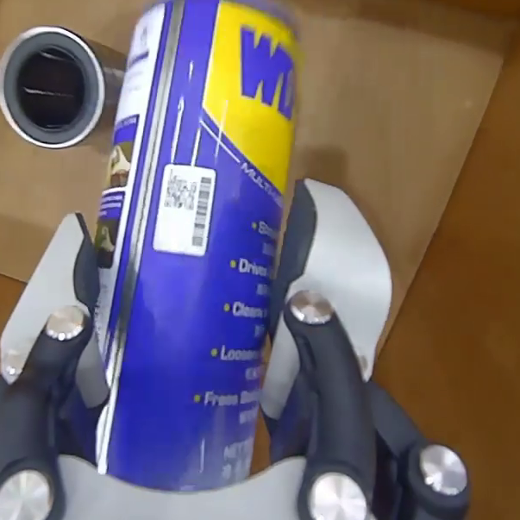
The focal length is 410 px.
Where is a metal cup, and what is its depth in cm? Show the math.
Pixel: (53, 83)
Opposite edges: (37, 146), (64, 29)
Size in pixels = √((64 − 37)² + (146 − 29)²) = 120 px
Real size ≈ 5.1 cm
Depth = focal length × real size ÷ size in pixels = 410 × 5.1 ÷ 120 = 17.4 cm
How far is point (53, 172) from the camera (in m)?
0.25
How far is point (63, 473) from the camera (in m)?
0.06
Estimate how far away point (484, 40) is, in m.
0.19
